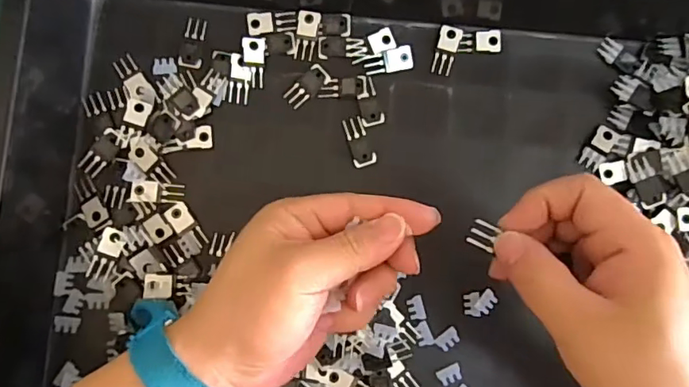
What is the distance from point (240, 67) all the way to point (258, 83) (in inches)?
0.63

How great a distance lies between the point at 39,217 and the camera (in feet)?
1.150

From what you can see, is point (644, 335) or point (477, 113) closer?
point (644, 335)

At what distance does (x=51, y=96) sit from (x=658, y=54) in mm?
427

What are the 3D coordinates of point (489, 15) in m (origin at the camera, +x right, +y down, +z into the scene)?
(0.105, -0.129, 0.383)

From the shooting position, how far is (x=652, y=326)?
223 mm

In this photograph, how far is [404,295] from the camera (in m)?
0.360

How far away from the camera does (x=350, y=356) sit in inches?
13.62

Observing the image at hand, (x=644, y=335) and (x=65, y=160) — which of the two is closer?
(x=644, y=335)

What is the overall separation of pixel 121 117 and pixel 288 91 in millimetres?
115

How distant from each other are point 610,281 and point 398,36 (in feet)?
0.728

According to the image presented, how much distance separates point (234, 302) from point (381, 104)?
190mm

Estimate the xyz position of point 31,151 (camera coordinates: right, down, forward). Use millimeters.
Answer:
(-208, -28, 351)

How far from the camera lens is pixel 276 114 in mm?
373

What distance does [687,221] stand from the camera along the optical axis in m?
0.352

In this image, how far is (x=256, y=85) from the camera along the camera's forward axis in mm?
372

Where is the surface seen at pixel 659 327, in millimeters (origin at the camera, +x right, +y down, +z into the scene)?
(133, 56, 223)

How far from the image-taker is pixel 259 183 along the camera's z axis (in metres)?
0.369

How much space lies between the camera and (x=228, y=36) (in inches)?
14.71

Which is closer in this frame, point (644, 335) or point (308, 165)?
point (644, 335)

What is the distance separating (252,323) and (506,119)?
0.234m
